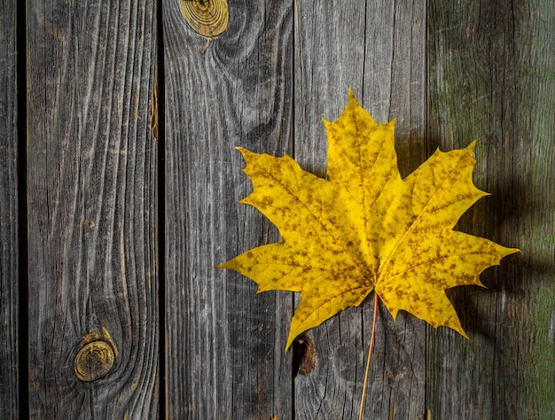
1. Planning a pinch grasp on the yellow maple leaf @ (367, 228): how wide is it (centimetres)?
15.3
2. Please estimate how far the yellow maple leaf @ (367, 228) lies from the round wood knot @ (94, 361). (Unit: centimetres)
18.2
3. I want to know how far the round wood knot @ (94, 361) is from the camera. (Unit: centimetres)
38.0
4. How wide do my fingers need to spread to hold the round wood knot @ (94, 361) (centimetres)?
2.2
